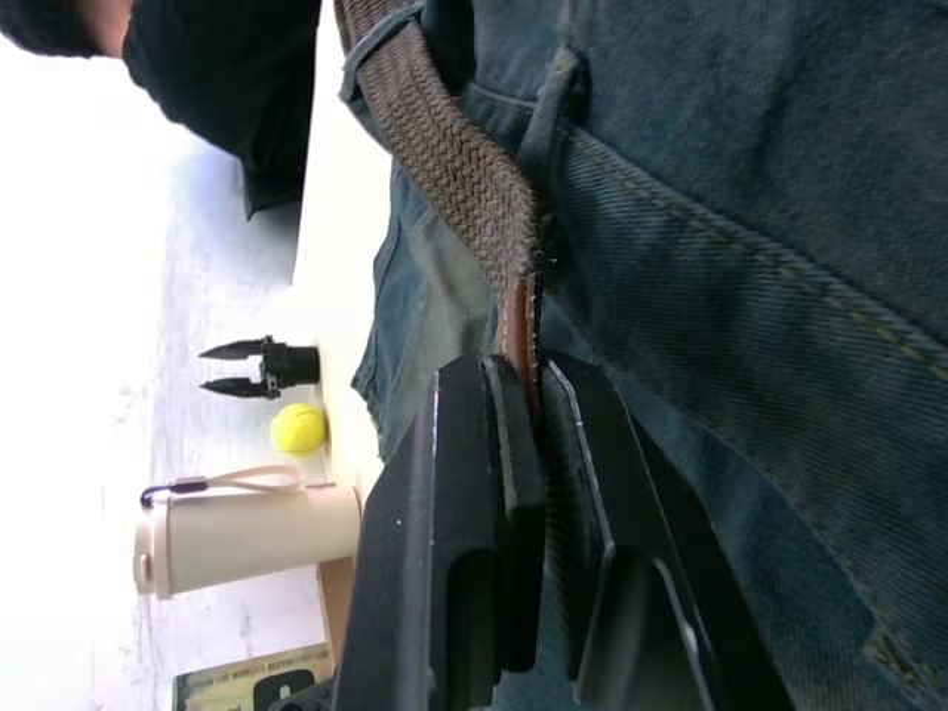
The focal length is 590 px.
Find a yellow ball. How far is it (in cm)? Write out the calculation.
Position in the image: (298, 428)
Endpoints: (271, 428), (325, 428)
Span in the image = 325 - 271 = 54 px
Physical span ≈ 6.3 cm
Distance = focal length × physical span / span in the image = 590 × 6.3 / 54 = 68.8 cm
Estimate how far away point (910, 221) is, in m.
0.074
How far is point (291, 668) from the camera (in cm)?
56.1
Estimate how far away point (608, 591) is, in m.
0.061
